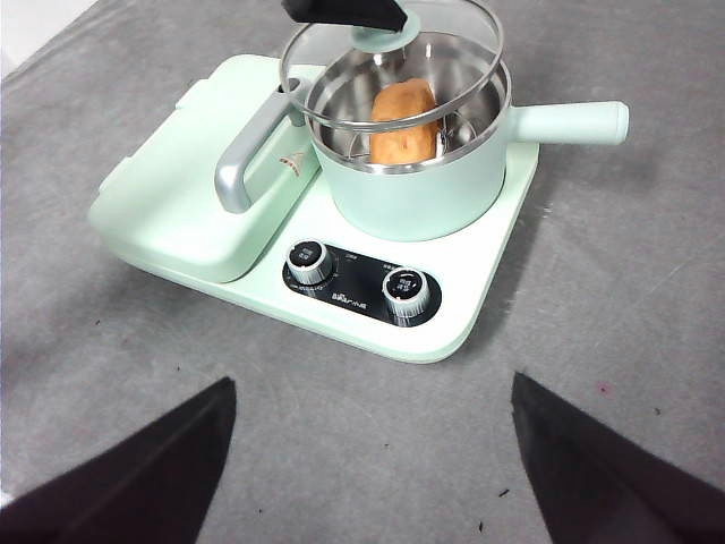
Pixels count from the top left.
In the image, does the orange-brown potato appear to the left of the gripper?
=> No
If the gripper moves 60 centimeters forward, will its fingertips overshoot the lid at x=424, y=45?
=> Yes
Should the gripper translate right or left in the image frame to increase separation from the lid?
=> Left
